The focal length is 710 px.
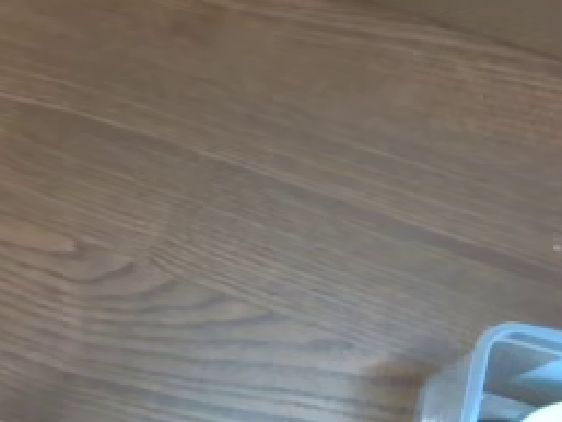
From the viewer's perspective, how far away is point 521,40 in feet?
1.848

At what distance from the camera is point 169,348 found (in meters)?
0.435

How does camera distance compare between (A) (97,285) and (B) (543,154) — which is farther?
(B) (543,154)

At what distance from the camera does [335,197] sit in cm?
49.8

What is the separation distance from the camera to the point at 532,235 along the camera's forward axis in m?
0.515

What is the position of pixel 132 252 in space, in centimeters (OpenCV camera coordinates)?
(-9.7, 2.7, 45.3)

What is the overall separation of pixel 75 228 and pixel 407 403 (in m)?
0.237

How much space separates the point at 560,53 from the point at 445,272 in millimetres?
191

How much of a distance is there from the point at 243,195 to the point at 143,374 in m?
0.138

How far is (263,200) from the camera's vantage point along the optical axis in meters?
0.486

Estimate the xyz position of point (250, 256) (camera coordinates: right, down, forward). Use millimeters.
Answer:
(-21, 30, 469)

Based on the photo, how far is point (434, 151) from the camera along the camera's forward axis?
52.6 cm

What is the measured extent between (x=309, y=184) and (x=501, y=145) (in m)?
0.141

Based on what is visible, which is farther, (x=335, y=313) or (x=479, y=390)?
(x=335, y=313)

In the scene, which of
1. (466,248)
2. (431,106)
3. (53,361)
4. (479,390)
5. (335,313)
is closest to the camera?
(479,390)

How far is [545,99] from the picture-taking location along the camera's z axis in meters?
0.559

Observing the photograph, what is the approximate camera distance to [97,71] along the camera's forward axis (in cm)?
49.9

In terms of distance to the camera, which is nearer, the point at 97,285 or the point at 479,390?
the point at 479,390

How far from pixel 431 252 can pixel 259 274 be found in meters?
0.116

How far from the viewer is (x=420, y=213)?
1.659ft

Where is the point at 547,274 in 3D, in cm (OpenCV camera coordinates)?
(17.1, 4.3, 50.6)

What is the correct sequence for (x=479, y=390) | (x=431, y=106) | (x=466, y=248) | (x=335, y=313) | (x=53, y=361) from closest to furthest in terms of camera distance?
(x=479, y=390), (x=53, y=361), (x=335, y=313), (x=466, y=248), (x=431, y=106)
